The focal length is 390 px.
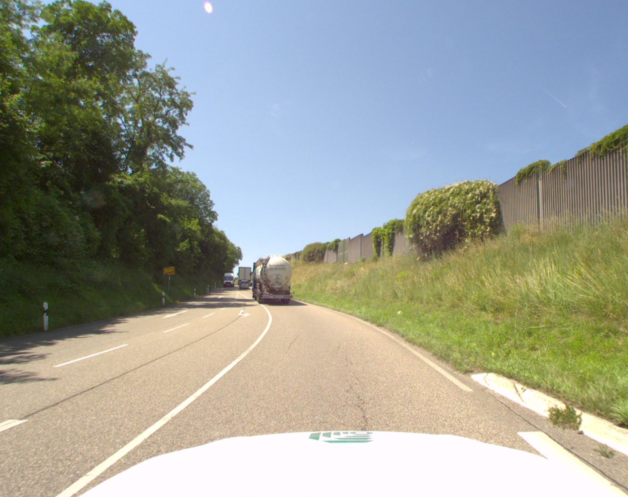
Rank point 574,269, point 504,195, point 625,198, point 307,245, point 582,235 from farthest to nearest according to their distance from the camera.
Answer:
point 307,245 > point 504,195 > point 625,198 > point 582,235 > point 574,269

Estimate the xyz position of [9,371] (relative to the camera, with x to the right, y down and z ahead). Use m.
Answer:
(-5.34, 2.16, 7.08)

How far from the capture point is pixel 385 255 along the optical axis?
33.4 meters

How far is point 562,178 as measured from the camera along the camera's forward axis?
15.5 meters

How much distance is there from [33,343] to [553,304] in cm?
1343

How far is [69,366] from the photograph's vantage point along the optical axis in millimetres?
7522

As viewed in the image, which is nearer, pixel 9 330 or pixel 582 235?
pixel 582 235

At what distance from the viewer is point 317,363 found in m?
7.36

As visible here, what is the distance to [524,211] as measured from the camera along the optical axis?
58.4 ft

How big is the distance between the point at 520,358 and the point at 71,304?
1887 centimetres

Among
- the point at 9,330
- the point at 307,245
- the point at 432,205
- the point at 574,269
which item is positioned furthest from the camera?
the point at 307,245

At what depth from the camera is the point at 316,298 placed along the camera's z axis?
3546cm

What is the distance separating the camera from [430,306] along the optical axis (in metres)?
15.7

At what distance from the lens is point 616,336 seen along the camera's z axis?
6.80m

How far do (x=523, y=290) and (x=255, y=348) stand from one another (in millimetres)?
6976

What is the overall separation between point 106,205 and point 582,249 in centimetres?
2962

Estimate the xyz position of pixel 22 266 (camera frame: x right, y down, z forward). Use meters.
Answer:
(-13.14, 0.90, 18.63)

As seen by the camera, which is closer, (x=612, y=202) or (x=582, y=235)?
(x=582, y=235)

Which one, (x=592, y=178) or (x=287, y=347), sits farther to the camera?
(x=592, y=178)

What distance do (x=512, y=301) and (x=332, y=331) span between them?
5.41 m

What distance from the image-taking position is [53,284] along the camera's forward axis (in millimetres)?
18691

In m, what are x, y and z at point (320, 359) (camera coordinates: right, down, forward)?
(0.16, 2.19, 7.66)

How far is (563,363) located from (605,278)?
395cm
